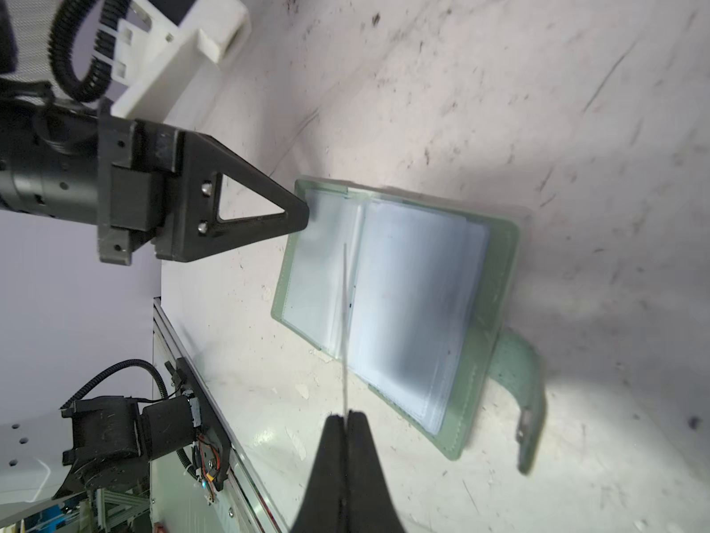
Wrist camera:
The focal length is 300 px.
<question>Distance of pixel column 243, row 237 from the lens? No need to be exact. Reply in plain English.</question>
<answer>The z-distance from the camera to pixel column 243, row 237 is 18 centimetres.</answer>
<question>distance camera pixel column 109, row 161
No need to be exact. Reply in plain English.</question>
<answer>Relative to the camera, pixel column 109, row 161 sits at a depth of 13 centimetres.</answer>
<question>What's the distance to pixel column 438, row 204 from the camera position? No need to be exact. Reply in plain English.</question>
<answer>The estimated depth of pixel column 438, row 204 from the camera is 14 centimetres.</answer>
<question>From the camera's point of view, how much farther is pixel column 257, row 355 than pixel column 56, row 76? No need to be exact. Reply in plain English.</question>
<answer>How much farther pixel column 257, row 355 is than pixel column 56, row 76 from the camera: 13 centimetres.</answer>
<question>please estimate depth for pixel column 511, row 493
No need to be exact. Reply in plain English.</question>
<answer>In this image, the depth of pixel column 511, row 493 is roughly 13 centimetres.</answer>
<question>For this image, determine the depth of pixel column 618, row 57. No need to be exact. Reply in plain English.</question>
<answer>The camera is separated from pixel column 618, row 57 by 10 centimetres.</answer>
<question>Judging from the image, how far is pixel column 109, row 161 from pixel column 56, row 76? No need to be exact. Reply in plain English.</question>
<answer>distance from pixel column 109, row 161 to pixel column 56, row 76 is roughly 8 centimetres</answer>
